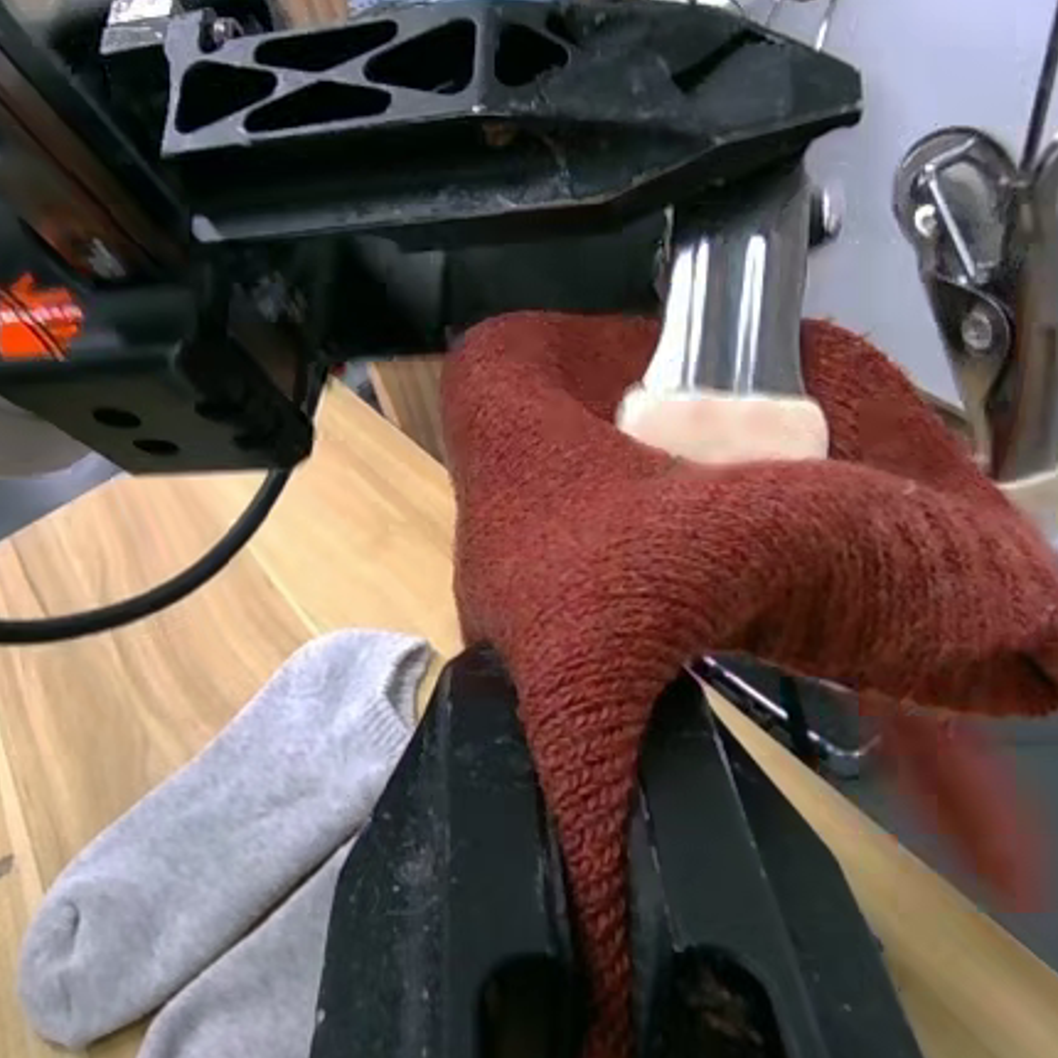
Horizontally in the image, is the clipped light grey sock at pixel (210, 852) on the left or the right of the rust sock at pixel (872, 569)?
left
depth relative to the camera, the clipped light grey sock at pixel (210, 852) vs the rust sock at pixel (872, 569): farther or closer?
farther
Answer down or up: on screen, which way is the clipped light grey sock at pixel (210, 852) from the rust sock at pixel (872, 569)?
down
